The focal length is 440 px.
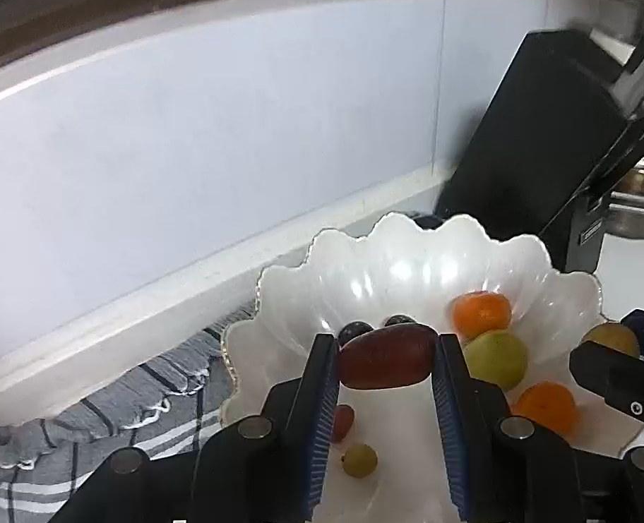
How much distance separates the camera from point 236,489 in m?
0.066

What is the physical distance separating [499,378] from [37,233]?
34.4cm

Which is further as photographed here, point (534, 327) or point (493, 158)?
point (493, 158)

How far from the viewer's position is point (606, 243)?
16.60 inches

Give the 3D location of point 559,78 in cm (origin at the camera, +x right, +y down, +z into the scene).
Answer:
(16.8, -13.2, 25.8)

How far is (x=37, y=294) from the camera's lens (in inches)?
11.22

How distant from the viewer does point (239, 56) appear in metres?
0.278

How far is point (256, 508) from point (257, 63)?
0.954 feet

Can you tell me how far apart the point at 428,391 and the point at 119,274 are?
25.6 centimetres

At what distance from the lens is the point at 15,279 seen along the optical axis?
0.880 ft

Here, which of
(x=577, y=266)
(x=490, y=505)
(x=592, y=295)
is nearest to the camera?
(x=490, y=505)

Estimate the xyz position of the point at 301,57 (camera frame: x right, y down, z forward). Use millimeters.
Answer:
(-19, -154, 304)

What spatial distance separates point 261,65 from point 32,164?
177mm

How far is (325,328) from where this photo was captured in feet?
1.132

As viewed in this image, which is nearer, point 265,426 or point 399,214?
point 265,426

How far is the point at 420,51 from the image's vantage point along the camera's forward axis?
0.359 meters

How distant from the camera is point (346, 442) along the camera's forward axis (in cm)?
28.2

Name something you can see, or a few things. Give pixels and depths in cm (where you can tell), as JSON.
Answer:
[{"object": "small red fruit", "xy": [344, 421]}, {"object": "dark red oblong fruit", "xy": [387, 357], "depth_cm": 11.9}, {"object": "green fruit", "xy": [500, 357], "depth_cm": 28.0}, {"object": "orange mandarin", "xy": [482, 311], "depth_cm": 31.6}, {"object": "black knife block", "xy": [539, 138], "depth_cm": 29.9}, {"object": "white scalloped bowl", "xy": [560, 301], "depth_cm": 30.9}]
